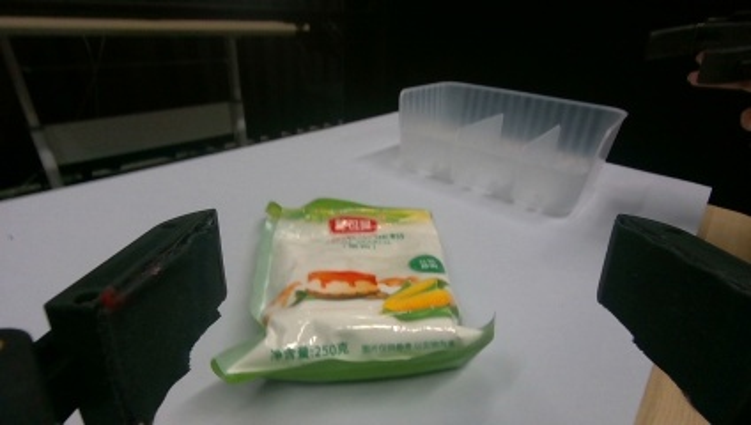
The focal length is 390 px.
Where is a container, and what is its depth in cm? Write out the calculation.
Location: (486, 158)
Opposite edges: (401, 131), (600, 164)
Size in pixels = sqrt((600 - 401)^2 + (164 - 131)^2) = 202 px
Actual size: about 21.7 cm
Distance from the camera = focal length * actual size / size in pixels = 390 * 21.7 / 202 = 41.9 cm
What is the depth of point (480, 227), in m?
0.371
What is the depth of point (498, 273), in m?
0.305
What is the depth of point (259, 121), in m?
2.537
